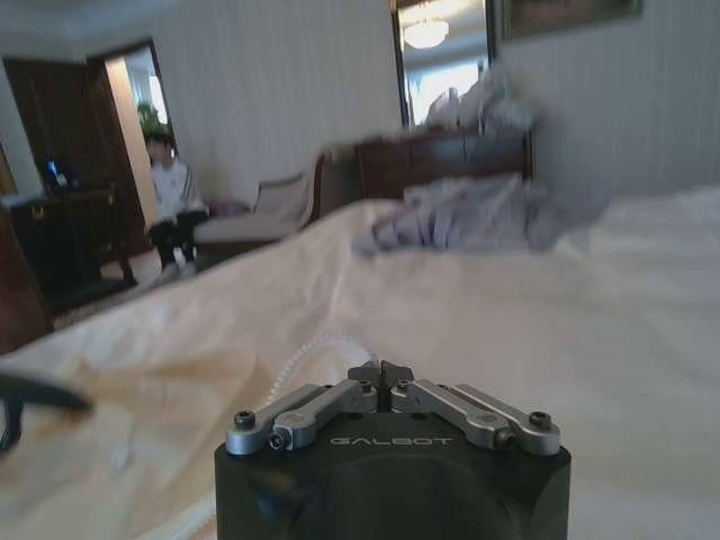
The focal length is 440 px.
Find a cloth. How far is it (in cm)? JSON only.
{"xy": [176, 188], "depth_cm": 367.2}
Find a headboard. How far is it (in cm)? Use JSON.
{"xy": [394, 165], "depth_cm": 303.2}
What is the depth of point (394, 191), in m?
3.086
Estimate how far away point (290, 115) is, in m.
3.766
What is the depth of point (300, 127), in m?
3.762
